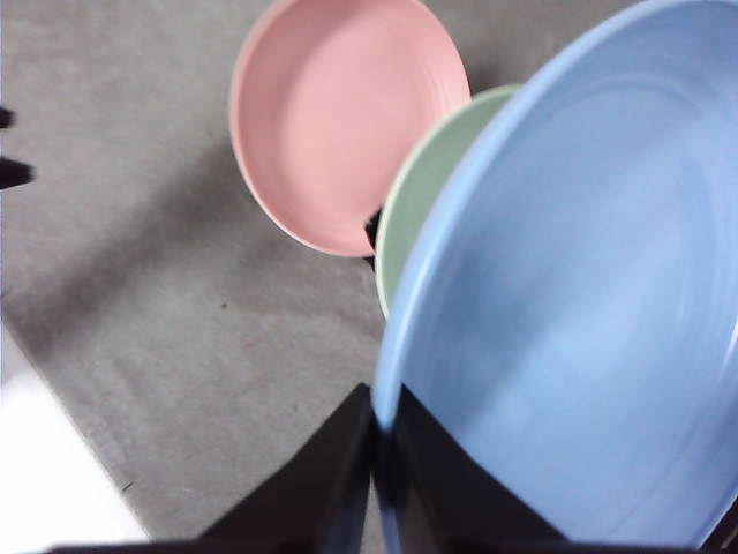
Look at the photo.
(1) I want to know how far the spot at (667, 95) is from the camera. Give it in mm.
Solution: Looks like 138 millimetres.
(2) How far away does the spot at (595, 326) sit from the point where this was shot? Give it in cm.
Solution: Approximately 15.9 centimetres.
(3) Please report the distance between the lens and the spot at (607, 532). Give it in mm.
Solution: 179 millimetres, roughly.
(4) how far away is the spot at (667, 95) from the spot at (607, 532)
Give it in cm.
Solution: My estimate is 14.2 centimetres.
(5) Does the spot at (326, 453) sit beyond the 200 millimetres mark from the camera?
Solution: Nope.
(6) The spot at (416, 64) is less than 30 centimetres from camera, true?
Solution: Nope.
